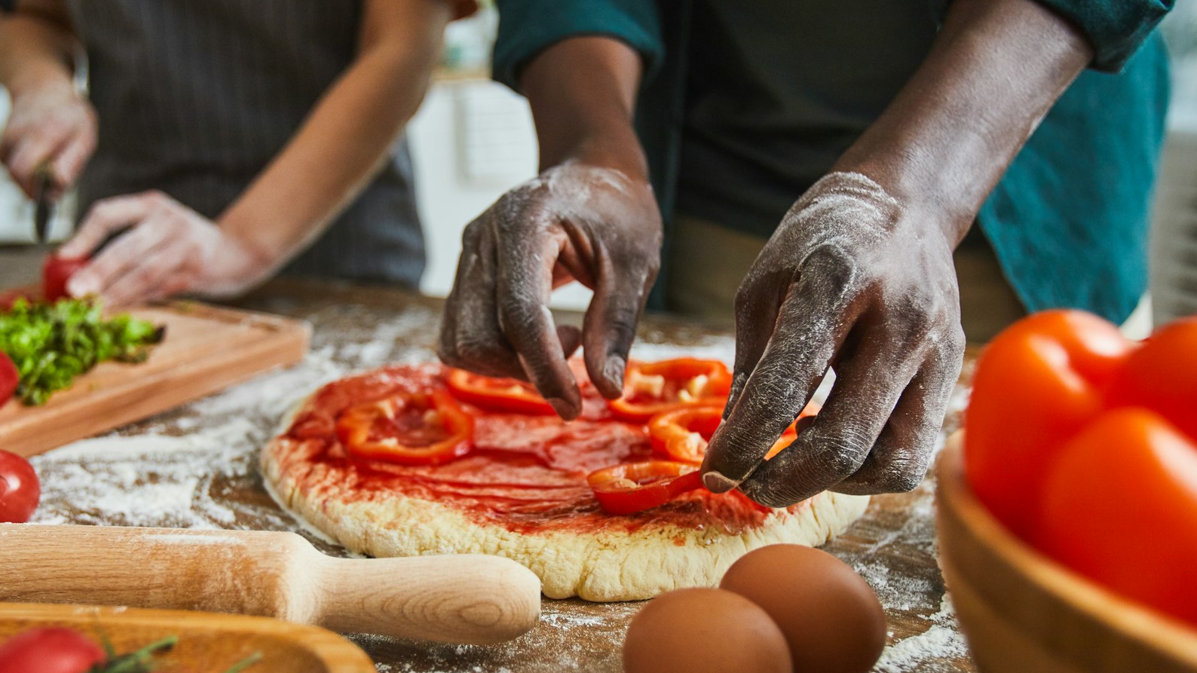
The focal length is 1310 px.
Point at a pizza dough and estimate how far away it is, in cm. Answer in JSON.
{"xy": [524, 500], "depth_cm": 59.4}
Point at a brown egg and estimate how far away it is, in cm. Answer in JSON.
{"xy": [708, 665], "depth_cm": 41.4}
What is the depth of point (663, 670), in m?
0.421
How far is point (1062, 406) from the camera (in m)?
0.347
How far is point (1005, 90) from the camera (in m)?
0.532
